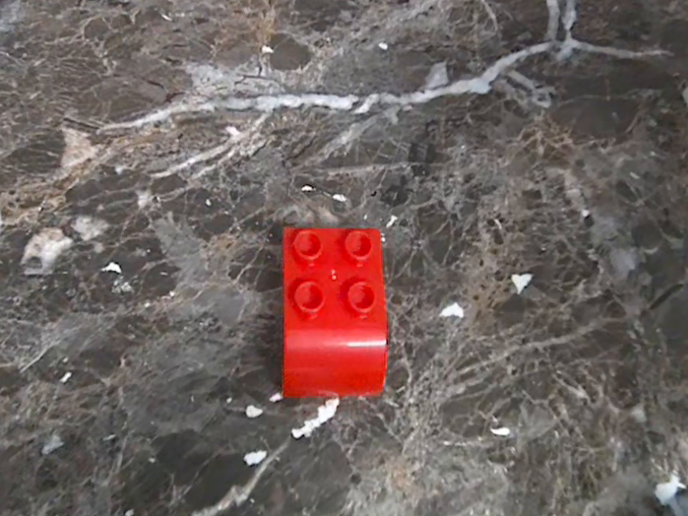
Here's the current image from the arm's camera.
the red brick span across (centimetres): 3.1
